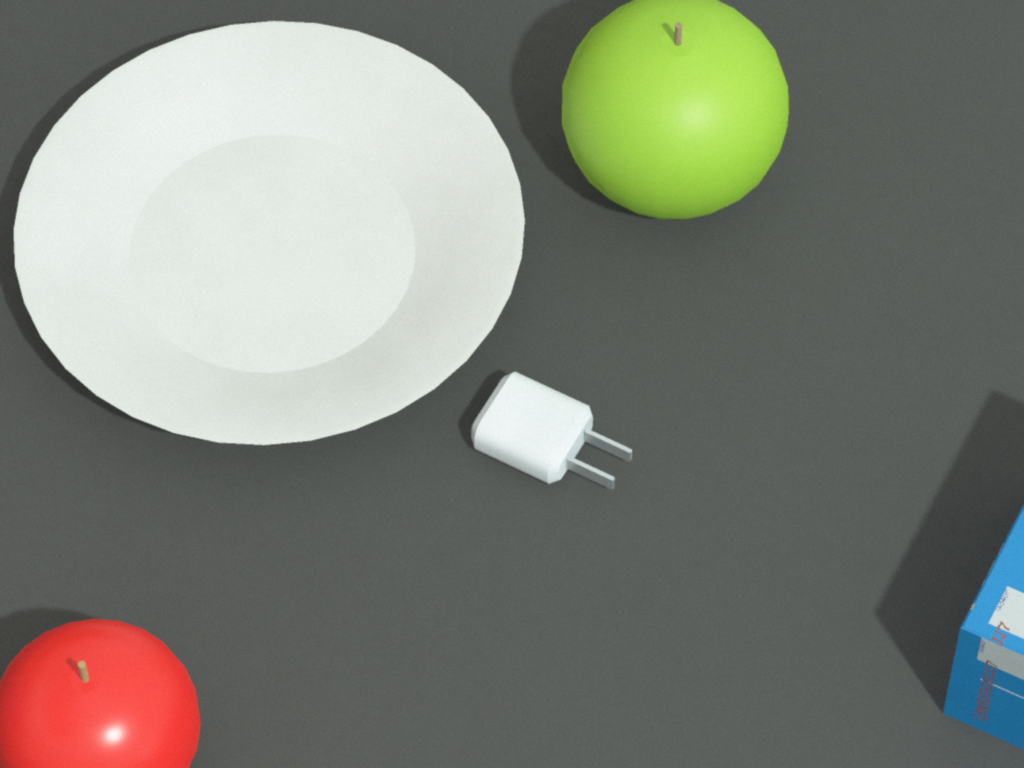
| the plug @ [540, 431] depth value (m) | 1.3 |
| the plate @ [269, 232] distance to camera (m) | 1.3 |
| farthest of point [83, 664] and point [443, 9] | point [443, 9] |
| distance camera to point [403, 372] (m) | 1.3 |
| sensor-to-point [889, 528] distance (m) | 1.3 |
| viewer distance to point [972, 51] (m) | 1.4 |
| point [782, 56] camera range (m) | 1.4 |
